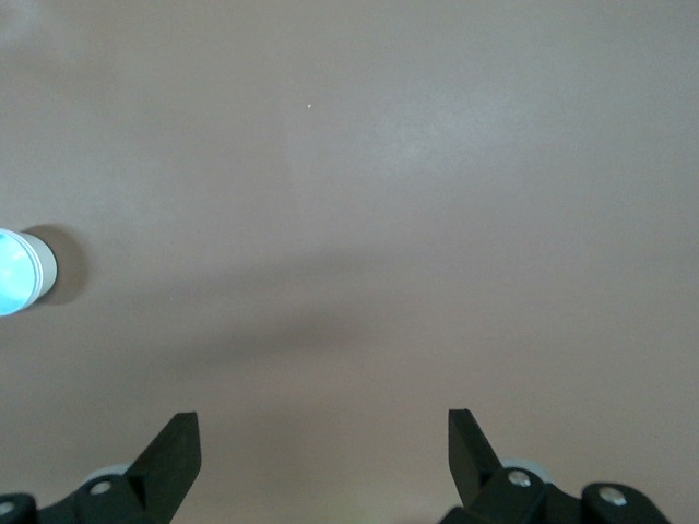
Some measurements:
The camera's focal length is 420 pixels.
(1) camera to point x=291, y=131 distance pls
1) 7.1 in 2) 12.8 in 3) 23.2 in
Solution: 3) 23.2 in
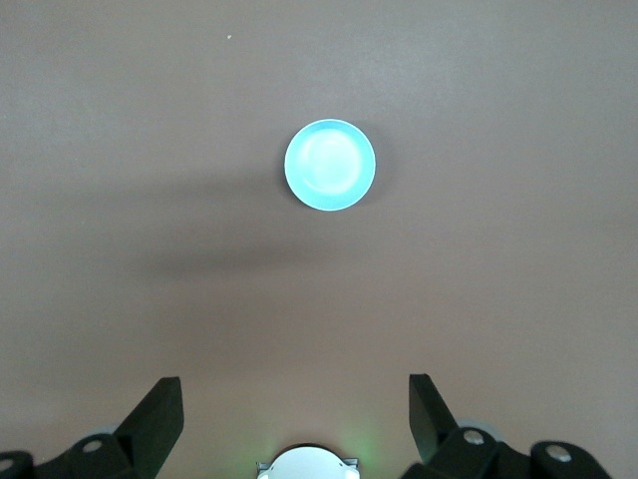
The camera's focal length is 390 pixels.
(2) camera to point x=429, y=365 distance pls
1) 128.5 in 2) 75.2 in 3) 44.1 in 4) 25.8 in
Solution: 4) 25.8 in
